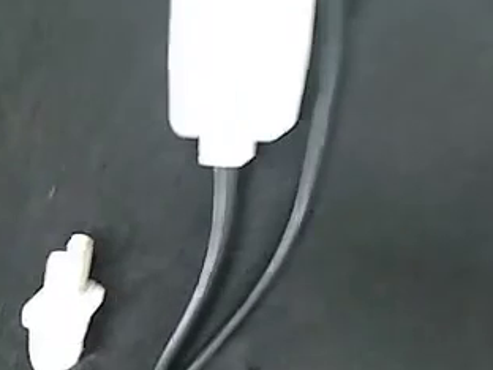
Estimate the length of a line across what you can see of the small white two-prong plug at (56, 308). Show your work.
Physical span: about 1.8 cm
Opposite edges: (30, 297), (89, 322)
Apparent span = sqrt((89 - 30)^2 + (322 - 297)^2) = 64 px
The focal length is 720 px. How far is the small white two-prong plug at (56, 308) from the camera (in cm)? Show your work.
Distance from the camera = focal length * physical span / apparent span = 720 * 1.8 / 64 = 20.2 cm
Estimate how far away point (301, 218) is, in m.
0.19
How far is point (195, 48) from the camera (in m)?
0.16
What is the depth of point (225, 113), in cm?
16.7
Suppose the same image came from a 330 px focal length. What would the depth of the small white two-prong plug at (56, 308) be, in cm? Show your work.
Distance from the camera = focal length * physical span / apparent span = 330 * 1.8 / 64 = 9.3 cm
